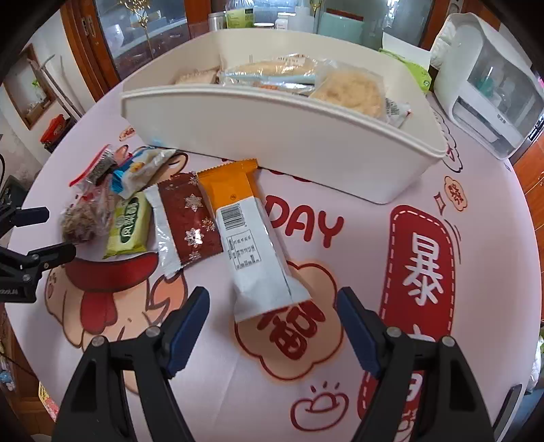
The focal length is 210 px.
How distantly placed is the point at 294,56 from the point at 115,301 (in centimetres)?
32.6

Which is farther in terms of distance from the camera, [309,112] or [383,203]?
[383,203]

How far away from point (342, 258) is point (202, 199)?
0.406 feet

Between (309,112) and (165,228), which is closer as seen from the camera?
(309,112)

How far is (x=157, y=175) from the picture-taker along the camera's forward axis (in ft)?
0.611

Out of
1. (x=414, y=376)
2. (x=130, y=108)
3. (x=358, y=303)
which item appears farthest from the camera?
(x=130, y=108)

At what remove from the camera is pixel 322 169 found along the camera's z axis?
6.28 inches

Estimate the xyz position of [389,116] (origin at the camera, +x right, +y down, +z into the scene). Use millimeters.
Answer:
(117, -117, 160)

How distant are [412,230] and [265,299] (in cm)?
15.3

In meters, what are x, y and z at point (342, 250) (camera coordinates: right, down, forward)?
(0.056, 0.014, 0.160)

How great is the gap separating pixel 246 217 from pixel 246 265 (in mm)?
35

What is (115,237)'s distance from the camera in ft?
0.464

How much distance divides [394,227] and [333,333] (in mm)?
110

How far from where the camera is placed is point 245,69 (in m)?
0.201

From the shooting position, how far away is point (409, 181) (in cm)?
13.2

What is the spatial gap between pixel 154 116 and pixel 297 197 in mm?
156

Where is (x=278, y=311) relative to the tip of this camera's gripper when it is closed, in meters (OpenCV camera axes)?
(0.003, 0.019, 0.012)

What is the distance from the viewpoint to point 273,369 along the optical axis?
0.125 meters

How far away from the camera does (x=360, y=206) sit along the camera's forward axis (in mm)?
177

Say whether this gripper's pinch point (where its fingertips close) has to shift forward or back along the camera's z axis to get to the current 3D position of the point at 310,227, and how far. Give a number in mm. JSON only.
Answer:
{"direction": "forward", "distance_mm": 38}

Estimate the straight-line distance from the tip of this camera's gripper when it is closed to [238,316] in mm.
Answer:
30

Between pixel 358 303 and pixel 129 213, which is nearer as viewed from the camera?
pixel 358 303

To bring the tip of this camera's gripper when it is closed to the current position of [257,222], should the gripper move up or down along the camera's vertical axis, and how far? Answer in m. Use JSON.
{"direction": "up", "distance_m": 0.044}

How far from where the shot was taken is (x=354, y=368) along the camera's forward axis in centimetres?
12.4

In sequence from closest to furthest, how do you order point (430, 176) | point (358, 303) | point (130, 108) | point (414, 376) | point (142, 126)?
point (358, 303), point (414, 376), point (130, 108), point (142, 126), point (430, 176)

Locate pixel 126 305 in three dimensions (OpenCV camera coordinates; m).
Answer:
(-0.124, 0.060, 0.137)

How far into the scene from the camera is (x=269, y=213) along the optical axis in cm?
17.1
